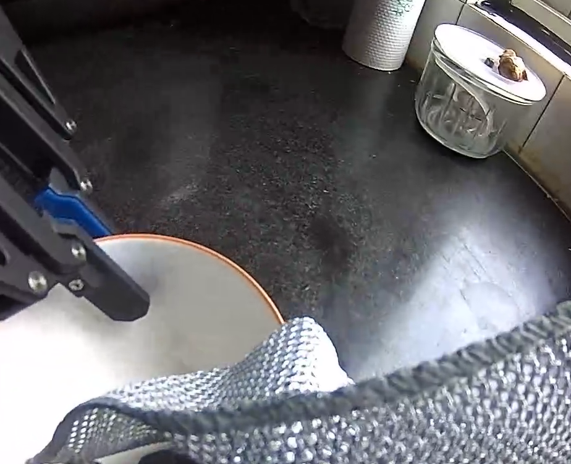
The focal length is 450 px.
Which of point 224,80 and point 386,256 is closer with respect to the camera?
point 386,256

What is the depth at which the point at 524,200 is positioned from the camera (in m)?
0.355

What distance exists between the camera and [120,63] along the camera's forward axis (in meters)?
0.381

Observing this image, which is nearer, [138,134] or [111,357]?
[111,357]

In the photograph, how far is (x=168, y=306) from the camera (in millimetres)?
160

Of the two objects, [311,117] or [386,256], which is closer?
[386,256]

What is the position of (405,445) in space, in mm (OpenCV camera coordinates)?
(20, 33, 66)

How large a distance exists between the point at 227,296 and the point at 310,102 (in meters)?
0.265

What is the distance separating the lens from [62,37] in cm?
41.0

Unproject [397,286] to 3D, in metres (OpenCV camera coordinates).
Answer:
(0.064, 0.030, 0.259)

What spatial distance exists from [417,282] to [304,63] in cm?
26.4

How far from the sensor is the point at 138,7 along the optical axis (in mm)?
422

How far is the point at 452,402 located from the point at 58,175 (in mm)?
142

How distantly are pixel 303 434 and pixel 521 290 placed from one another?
0.262m

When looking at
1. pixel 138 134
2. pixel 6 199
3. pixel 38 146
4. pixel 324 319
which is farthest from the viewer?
pixel 138 134

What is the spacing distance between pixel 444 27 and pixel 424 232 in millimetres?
192

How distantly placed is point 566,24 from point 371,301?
36.4 cm

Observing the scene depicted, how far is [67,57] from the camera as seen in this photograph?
38.3 centimetres

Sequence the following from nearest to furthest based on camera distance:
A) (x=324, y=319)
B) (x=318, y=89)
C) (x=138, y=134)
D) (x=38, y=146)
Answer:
(x=38, y=146) → (x=324, y=319) → (x=138, y=134) → (x=318, y=89)

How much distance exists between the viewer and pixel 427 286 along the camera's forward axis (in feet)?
0.865

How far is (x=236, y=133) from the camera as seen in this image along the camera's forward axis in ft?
1.083

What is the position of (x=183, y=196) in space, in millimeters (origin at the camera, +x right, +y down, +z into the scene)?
(-61, -23, 277)

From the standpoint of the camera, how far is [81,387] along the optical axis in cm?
15.2
